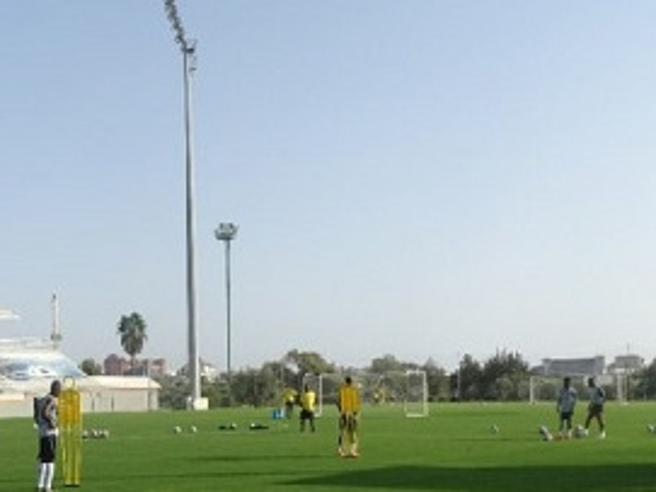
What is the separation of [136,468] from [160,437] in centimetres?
1485

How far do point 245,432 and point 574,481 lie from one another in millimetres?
22856

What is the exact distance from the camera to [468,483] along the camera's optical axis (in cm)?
1926

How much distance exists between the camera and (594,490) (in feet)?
58.0

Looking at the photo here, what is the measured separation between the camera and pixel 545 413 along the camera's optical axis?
185 feet

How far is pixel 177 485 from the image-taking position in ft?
64.0

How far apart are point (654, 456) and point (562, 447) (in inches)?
171

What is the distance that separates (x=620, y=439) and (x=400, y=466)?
37.5 feet

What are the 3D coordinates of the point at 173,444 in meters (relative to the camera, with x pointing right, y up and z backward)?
(-4.69, -6.01, -33.47)

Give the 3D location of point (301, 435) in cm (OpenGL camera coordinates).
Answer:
(-93, -653, -3846)

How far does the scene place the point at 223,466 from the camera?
24.1 metres

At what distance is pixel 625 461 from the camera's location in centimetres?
2375

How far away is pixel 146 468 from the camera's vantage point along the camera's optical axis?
23772mm

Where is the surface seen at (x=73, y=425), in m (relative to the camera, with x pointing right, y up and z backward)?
(-4.66, -3.29, -20.19)

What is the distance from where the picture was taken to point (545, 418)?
50070 millimetres

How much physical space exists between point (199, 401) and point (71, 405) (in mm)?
55482

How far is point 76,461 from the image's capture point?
19984mm
